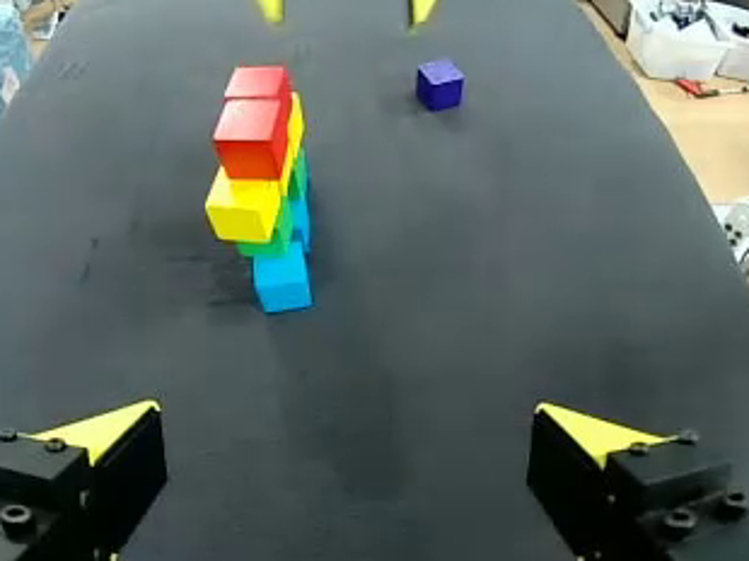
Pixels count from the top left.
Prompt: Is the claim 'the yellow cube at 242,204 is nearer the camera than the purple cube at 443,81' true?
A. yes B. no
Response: A

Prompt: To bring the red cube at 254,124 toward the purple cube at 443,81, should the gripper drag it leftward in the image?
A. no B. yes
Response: A

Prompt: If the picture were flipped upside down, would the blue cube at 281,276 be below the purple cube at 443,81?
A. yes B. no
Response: B

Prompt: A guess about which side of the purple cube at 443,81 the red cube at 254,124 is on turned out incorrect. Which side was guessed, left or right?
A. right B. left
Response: A

